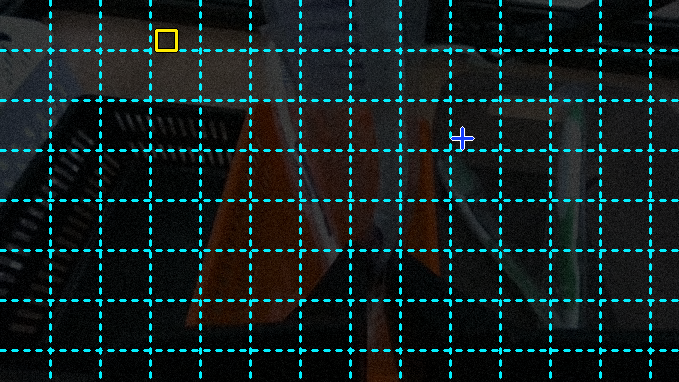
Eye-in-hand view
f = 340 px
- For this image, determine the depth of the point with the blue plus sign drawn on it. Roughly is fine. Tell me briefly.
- About 237 millimetres.
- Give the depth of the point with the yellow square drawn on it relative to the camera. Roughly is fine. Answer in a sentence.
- It's 325 millimetres away.
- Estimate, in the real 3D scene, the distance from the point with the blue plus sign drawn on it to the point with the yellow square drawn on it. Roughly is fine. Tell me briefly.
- Around 286 millimetres.
